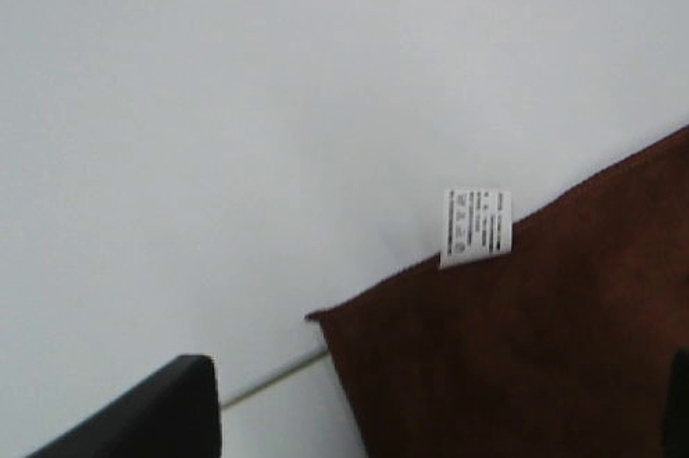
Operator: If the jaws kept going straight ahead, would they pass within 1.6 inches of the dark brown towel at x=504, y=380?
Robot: No.
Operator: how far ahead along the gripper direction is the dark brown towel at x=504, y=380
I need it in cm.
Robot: Roughly 10.5 centimetres.
